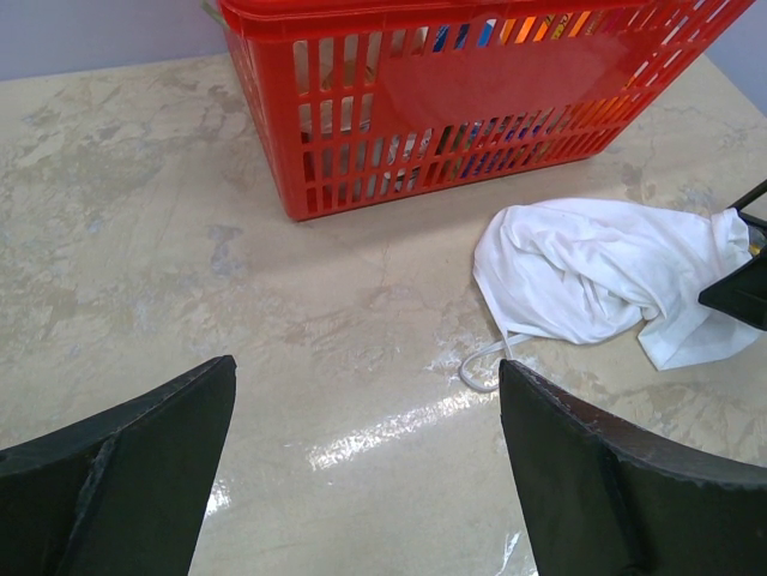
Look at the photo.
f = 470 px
[INFO] fingertips to the cloth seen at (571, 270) along approach axis: 24.1 centimeters.
[INFO] the cloth lateral side relative to the gripper: Right.
